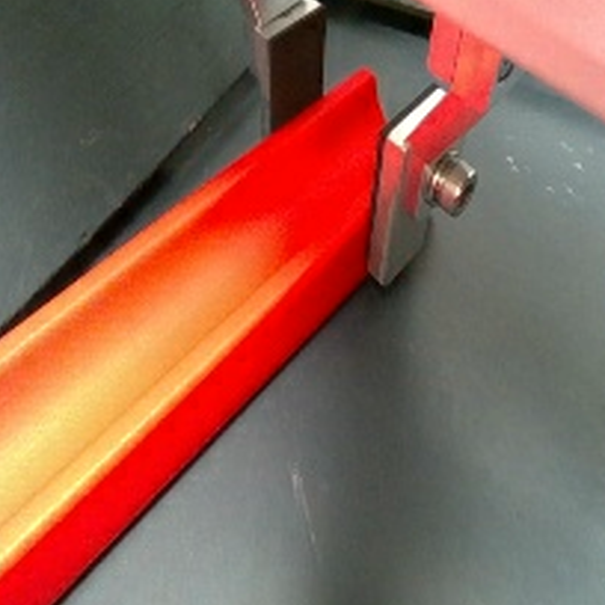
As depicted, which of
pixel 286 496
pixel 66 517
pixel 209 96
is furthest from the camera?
pixel 209 96

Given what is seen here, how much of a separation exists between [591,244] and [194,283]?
5.05 inches

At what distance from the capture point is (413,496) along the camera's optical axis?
112 mm

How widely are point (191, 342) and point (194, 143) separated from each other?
0.300ft

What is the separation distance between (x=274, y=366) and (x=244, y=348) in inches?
0.60

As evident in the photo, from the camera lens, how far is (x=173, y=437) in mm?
108

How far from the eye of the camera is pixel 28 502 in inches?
3.70

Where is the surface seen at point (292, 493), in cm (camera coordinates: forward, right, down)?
(11.4, -0.2, 3.5)

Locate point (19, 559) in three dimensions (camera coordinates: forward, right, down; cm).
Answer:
(8.9, -5.4, 3.7)

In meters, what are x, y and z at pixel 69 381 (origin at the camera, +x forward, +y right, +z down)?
(0.100, -0.050, 0.013)

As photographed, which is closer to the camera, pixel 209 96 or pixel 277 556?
pixel 277 556

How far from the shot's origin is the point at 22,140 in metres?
0.14

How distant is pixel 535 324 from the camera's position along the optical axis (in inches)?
5.36

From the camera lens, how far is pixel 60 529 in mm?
93

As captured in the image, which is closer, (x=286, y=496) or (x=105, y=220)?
(x=286, y=496)

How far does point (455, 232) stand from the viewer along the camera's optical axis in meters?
0.16

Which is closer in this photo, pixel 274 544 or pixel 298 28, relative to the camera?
pixel 274 544

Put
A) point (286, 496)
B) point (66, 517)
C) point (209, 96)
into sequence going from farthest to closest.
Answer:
point (209, 96), point (286, 496), point (66, 517)

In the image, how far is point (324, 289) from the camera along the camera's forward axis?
0.13 metres

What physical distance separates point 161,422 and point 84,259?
73 millimetres

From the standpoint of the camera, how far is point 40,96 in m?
0.14

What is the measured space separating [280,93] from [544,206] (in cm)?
9.7

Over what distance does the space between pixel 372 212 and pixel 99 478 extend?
81 mm
